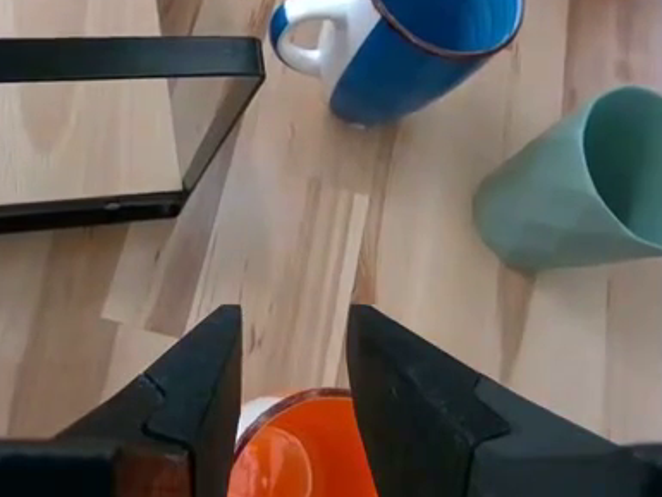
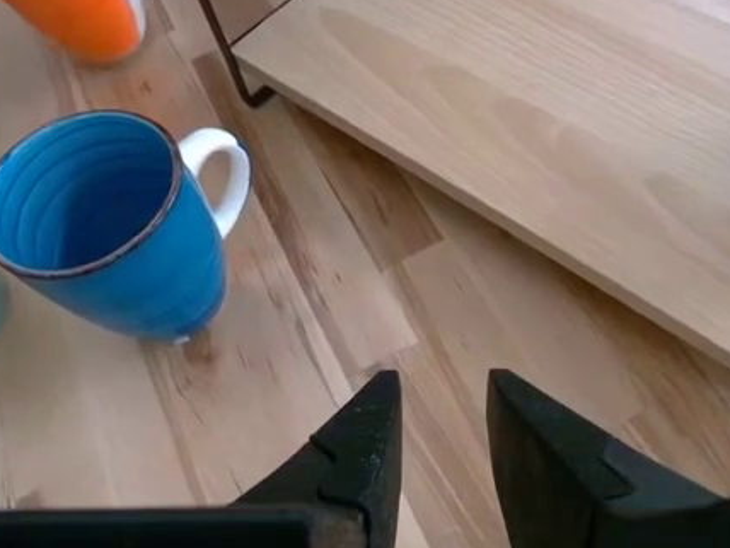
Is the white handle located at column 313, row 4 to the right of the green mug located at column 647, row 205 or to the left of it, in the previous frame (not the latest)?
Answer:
Left.
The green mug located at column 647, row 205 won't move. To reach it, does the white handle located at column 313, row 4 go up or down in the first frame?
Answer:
Down.
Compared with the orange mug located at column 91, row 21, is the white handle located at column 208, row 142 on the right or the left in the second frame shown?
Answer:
Right.
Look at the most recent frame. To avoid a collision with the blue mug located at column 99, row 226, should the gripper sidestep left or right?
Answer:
Right.
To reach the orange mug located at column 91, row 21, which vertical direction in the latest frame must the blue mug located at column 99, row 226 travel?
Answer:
Up.
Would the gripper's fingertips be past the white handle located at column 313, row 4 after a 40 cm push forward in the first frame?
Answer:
Yes.
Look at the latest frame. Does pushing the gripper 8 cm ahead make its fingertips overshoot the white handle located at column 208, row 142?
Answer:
No.
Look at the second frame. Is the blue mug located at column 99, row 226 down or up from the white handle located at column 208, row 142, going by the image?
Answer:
Down.
